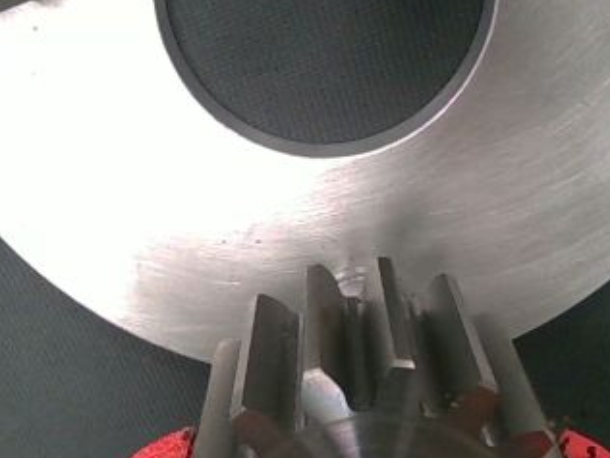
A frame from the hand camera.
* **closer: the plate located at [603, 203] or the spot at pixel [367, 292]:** The spot at pixel [367, 292].
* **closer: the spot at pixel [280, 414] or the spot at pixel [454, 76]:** The spot at pixel [280, 414].
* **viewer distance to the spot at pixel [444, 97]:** 11.7 centimetres.
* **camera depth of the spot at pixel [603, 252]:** 12.3 centimetres.
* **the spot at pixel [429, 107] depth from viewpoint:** 11.9 centimetres.
